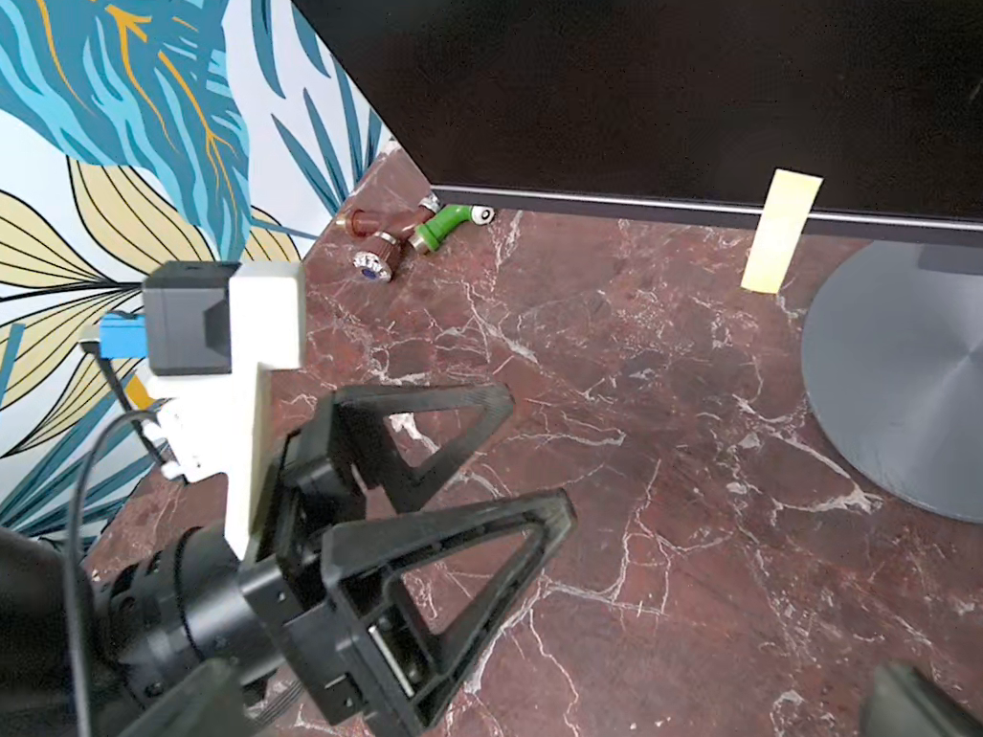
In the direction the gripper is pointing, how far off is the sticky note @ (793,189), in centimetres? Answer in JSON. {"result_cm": 21.9}
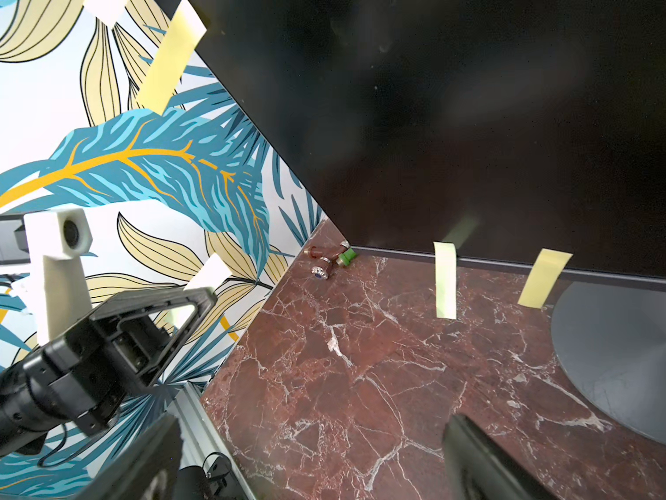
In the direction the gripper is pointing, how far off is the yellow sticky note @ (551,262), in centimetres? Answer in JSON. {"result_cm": 15.9}
